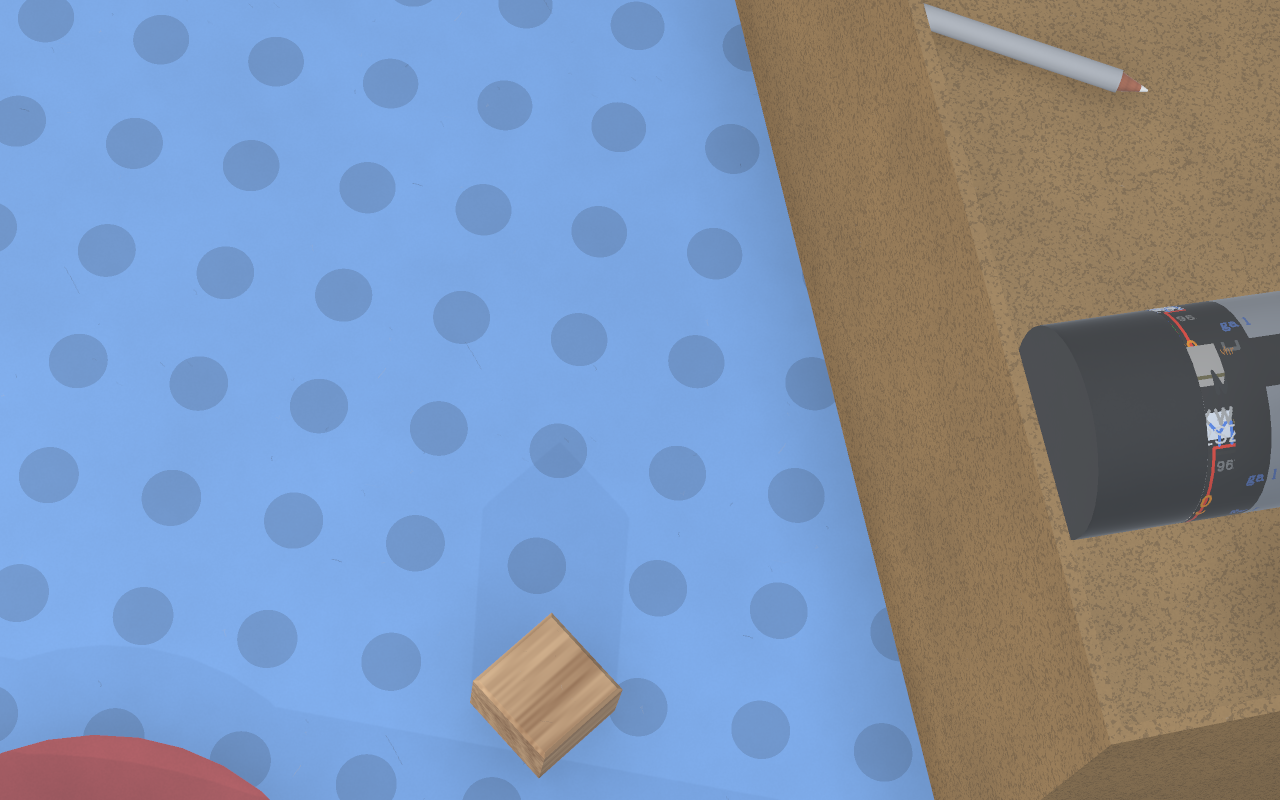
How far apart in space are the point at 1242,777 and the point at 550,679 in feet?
0.79

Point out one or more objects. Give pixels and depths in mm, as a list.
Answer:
- cube [545,695]: 911 mm

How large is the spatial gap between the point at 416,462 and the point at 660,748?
0.463 ft

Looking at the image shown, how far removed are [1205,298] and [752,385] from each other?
0.608 ft

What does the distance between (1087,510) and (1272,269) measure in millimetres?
197

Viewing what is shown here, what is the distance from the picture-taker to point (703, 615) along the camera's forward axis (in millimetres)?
965

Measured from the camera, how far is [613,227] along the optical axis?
1014 millimetres

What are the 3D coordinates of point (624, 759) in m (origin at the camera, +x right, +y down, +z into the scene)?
(-0.006, 0.131, 0.944)

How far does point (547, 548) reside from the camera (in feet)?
3.18

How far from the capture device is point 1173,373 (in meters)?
0.88

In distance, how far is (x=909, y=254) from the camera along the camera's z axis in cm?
85.7

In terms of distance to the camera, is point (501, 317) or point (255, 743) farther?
point (501, 317)

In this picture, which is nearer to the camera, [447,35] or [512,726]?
[512,726]

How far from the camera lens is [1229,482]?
88.8cm

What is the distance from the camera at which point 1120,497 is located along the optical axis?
2.883ft

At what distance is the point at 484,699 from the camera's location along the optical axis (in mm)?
918

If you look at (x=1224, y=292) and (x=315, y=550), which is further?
(x=1224, y=292)

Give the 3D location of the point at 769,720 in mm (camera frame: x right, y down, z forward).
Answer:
(48, 118, 954)
